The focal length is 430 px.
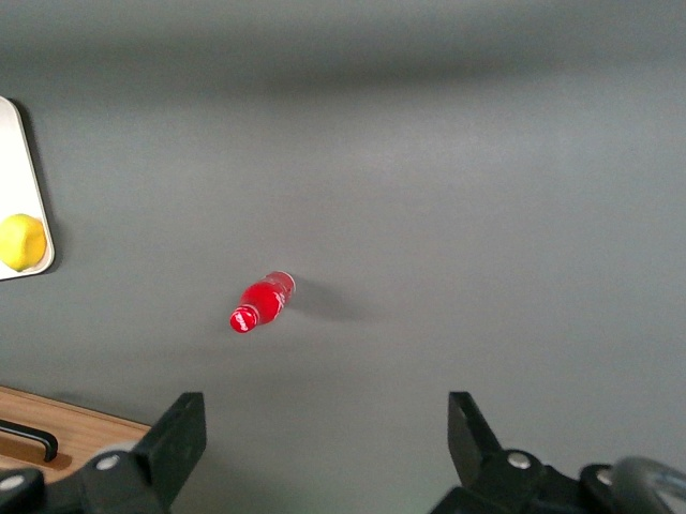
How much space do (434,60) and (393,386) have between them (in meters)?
0.485

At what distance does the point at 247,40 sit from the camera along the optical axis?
1.956 ft

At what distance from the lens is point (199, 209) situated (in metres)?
0.638

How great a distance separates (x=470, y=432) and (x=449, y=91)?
0.568m

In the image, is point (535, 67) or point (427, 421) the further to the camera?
point (427, 421)

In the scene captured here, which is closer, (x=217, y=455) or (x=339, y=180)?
(x=339, y=180)

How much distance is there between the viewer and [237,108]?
0.613m

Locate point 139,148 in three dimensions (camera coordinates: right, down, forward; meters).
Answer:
(-0.307, -0.155, 0.627)

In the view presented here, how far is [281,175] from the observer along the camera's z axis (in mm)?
626

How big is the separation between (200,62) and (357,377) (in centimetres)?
51.8

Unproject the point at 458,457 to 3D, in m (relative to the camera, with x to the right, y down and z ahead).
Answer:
(0.033, 0.061, 0.128)

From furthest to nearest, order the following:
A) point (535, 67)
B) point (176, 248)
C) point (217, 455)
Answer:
point (217, 455) → point (176, 248) → point (535, 67)

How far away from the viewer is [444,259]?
0.635 meters

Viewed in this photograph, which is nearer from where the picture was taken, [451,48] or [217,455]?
[451,48]

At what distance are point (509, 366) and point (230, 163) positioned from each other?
1.717 feet

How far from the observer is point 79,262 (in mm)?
659

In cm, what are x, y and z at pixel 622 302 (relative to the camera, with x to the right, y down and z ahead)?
(40.6, 7.3, 63.9)

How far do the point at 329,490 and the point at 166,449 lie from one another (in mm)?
681

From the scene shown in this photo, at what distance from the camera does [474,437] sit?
0.113 metres

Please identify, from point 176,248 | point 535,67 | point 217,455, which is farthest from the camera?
point 217,455

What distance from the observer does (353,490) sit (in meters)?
0.702

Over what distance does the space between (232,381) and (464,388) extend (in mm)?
366

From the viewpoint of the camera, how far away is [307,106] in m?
0.610
